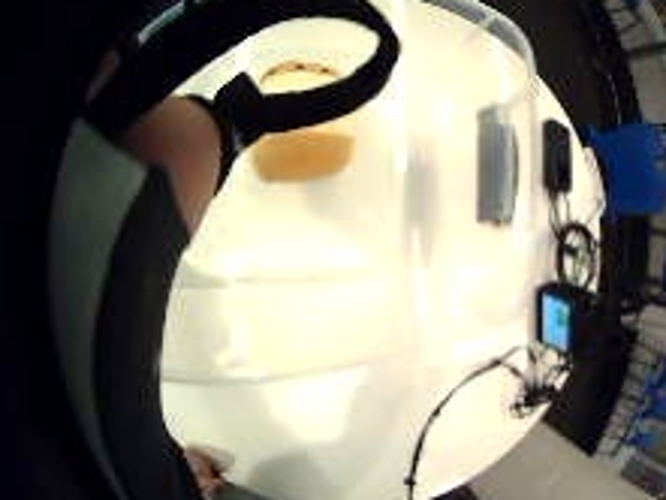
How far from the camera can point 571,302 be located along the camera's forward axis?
252 mm

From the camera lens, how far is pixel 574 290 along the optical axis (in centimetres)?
27.0

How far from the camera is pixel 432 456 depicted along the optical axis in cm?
35.5

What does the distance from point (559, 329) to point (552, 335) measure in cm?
2.3

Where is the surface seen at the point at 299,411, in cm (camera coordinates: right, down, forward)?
(-7.2, 23.2, 32.7)

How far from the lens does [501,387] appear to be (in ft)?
1.14

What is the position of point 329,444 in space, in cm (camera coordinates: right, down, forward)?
(-4.1, 31.5, 33.7)

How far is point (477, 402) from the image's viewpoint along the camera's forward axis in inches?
13.71

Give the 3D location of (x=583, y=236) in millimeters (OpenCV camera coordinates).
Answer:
(536, -31, 340)

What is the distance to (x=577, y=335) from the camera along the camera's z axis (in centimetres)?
24.0

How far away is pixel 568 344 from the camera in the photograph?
10.05 inches

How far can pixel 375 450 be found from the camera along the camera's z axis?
1.116 ft

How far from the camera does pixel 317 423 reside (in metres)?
0.33
